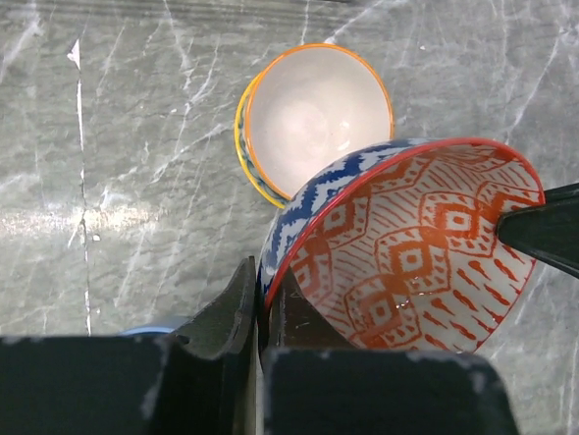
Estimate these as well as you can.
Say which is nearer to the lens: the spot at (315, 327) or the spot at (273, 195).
spot at (315, 327)
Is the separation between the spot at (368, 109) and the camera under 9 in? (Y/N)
N
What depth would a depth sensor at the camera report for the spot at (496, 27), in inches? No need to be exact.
17
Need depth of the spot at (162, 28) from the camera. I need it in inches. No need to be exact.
14
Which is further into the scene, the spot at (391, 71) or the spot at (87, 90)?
spot at (391, 71)
